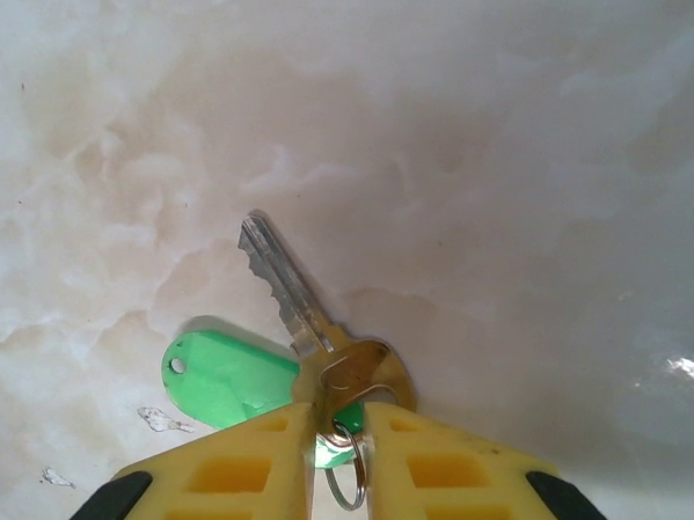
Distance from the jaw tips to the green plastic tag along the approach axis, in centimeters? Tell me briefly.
1.3 centimetres in the pointing direction.
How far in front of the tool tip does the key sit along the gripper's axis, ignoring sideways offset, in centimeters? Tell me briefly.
0.5 centimetres in the pointing direction.
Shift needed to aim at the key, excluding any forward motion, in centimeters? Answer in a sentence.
It needs 0.1 centimetres right and 1.0 centimetres up.
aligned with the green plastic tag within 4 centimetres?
Yes
